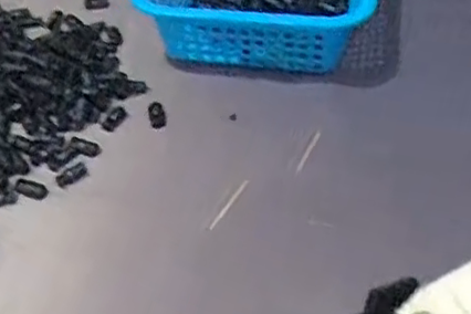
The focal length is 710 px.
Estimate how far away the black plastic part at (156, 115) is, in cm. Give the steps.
Opposite edges: (153, 102), (160, 129)
Physical size ≈ 2.5 cm
Apparent size = √((160 − 153)² + (129 − 102)²) = 28 px
Depth = focal length × physical size / apparent size = 710 × 2.5 / 28 = 63.4 cm
